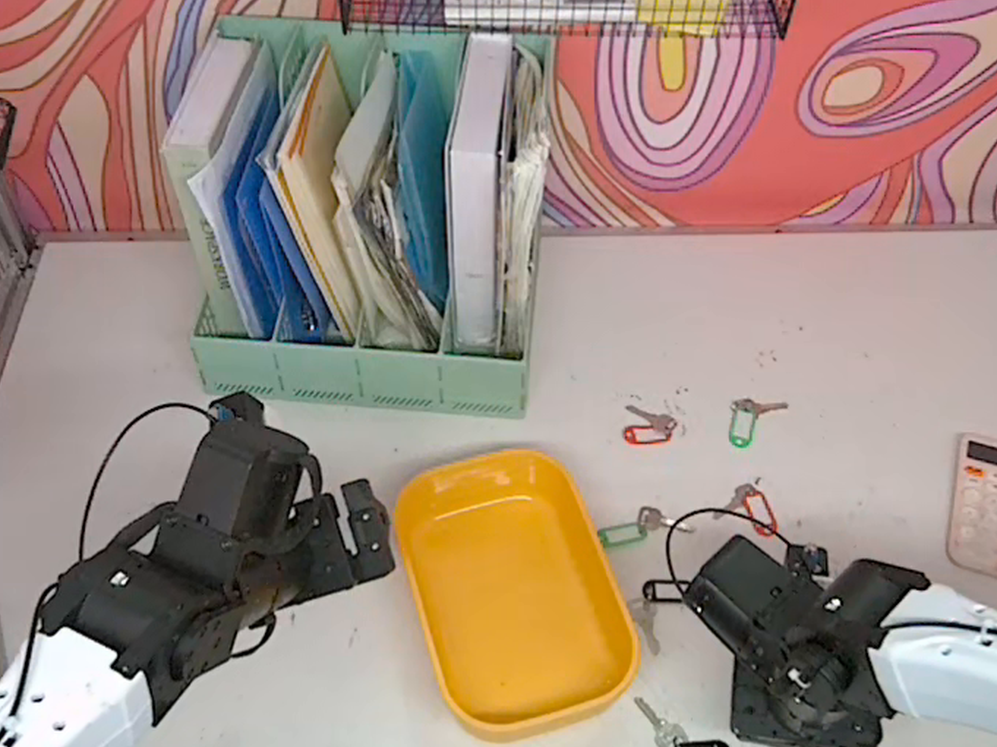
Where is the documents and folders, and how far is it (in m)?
(341, 198), 0.946 m
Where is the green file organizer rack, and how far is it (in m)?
(227, 361), 1.047 m
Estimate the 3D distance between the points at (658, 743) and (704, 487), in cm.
24.5
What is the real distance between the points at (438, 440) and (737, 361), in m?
0.323
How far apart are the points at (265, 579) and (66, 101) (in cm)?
69.3
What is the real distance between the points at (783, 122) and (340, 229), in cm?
51.0
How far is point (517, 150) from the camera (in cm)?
93.5
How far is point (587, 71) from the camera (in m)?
1.110
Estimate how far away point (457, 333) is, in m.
1.103
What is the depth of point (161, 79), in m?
1.110
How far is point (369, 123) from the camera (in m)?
0.982
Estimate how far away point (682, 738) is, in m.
0.867
